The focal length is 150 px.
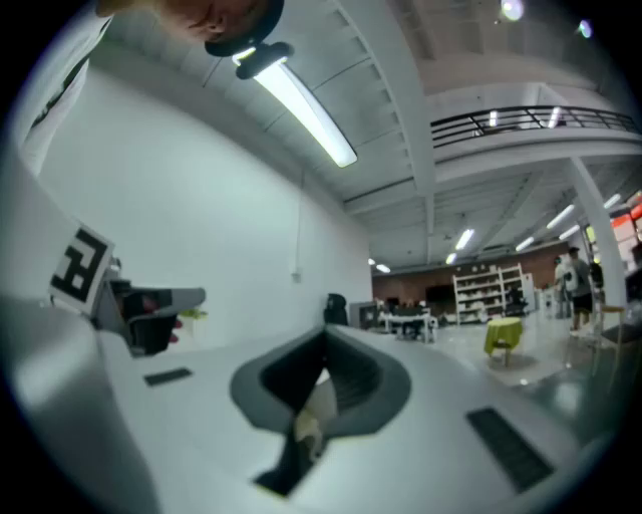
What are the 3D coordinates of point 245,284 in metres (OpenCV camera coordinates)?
(-0.508, 0.199, 0.889)

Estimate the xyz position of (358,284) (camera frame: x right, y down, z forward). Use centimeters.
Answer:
(54.1, 50.1, 236.9)

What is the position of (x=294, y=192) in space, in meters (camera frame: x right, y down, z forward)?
(-0.306, -0.615, 1.441)

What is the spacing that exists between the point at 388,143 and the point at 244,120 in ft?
4.784

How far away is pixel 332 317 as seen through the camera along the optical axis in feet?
4.402

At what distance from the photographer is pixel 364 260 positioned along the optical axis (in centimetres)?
277.1

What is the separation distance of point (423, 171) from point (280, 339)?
2173mm

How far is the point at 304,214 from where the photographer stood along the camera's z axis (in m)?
1.517

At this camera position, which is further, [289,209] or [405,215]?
[405,215]

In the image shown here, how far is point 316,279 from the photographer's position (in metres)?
1.500

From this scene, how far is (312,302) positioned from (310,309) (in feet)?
0.236

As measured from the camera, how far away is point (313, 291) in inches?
56.29

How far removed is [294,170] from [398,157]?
1233mm

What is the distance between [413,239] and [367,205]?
236.3 centimetres

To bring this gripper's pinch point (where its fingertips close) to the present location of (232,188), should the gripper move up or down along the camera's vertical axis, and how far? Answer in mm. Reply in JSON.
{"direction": "up", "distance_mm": 500}

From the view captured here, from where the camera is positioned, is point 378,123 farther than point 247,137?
Yes

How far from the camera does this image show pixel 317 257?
158.0 centimetres

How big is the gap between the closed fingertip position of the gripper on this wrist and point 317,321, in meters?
1.431

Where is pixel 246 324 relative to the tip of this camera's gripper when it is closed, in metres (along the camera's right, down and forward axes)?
(-0.487, 0.395, 0.731)

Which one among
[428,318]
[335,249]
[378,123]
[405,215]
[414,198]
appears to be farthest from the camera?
[428,318]

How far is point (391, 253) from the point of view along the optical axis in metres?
4.737

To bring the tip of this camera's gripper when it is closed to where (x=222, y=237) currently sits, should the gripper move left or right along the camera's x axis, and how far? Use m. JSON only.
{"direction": "left", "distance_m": 0.614}

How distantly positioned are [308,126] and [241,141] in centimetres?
56.7

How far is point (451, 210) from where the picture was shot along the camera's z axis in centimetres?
244.0

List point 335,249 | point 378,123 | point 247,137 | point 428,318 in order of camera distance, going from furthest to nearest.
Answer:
point 428,318, point 335,249, point 378,123, point 247,137

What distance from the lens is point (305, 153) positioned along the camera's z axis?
5.007 feet

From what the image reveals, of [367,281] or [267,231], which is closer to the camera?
[267,231]
